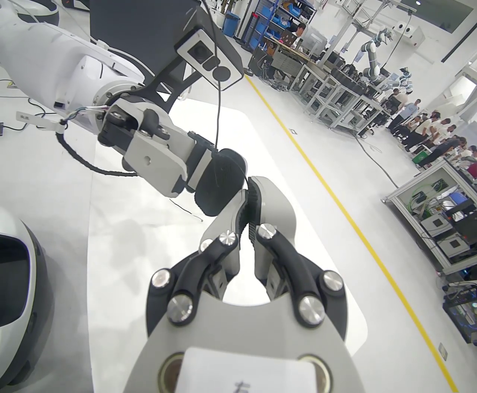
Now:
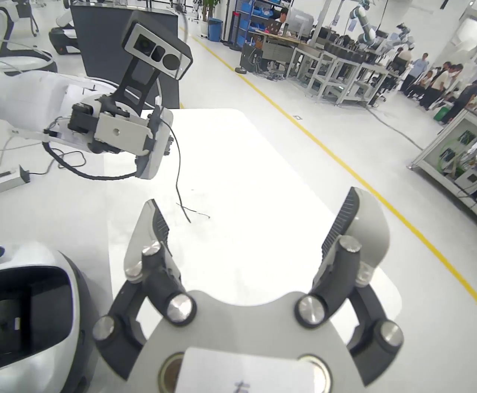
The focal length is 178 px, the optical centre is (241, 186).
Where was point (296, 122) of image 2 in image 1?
[291, 135]
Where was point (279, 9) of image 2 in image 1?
[297, 23]
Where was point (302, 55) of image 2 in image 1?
[308, 72]
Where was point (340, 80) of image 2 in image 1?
[338, 106]
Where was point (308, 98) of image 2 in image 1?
[306, 115]
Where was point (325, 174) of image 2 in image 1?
[308, 192]
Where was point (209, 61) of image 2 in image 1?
hidden
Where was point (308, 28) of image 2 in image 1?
[320, 49]
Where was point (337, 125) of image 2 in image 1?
[327, 148]
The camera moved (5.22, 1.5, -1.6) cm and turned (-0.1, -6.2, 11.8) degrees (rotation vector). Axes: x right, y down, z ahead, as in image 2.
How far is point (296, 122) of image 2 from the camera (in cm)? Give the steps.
In image 1: (291, 135)
Lens distortion: small
With the camera's turn undone = (291, 135) rotated by (0.1, 6.2, -11.8) degrees = (300, 121)
Disparity in x = 300 - 296 = 4 px, too small to triangulate
Depth by eye ~ 282.6 cm
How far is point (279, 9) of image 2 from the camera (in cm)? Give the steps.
In image 1: (297, 23)
Lens distortion: too large to triangulate
Depth by eye ~ 435.0 cm
